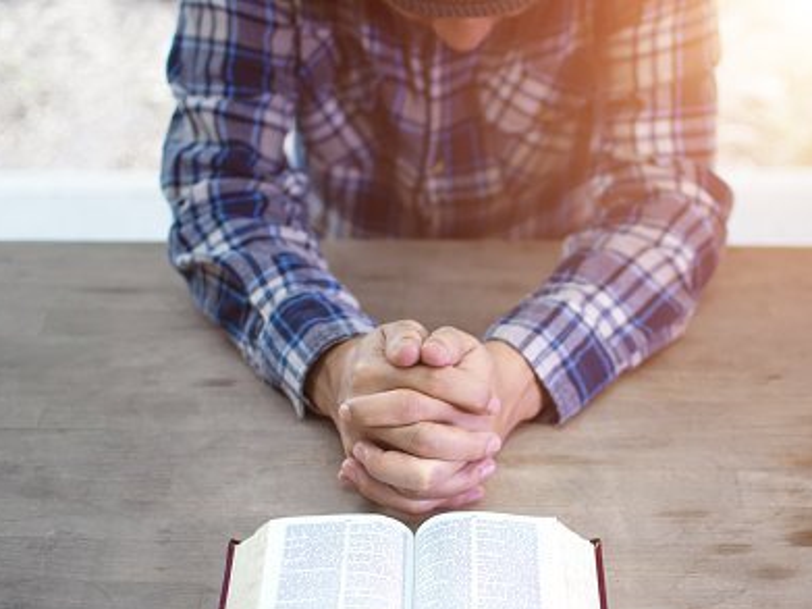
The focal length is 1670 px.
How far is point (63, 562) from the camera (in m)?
1.56
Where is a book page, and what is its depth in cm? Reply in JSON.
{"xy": [478, 593], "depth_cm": 144.8}
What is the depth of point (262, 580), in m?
1.47
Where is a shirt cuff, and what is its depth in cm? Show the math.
Position in the image: (304, 341)
Edges: (268, 379), (339, 302)
Span in pixels = sqrt((339 - 268)^2 + (379 - 302)^2) = 105 px
True span ≈ 10.8 cm
Depth = focal length * true span / span in pixels = 1670 * 10.8 / 105 = 171.8 cm
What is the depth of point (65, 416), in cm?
173.8
